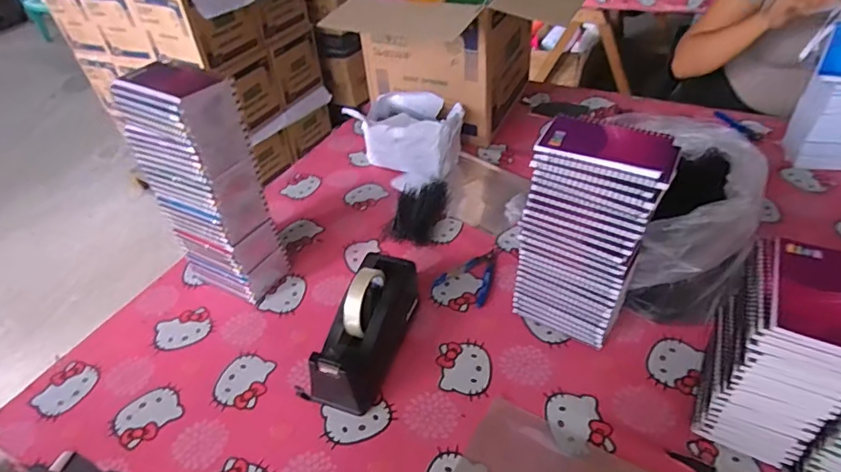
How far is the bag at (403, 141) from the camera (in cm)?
100.9
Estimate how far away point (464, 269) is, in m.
0.79
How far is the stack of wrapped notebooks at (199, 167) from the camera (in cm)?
72.6
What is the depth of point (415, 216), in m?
0.89
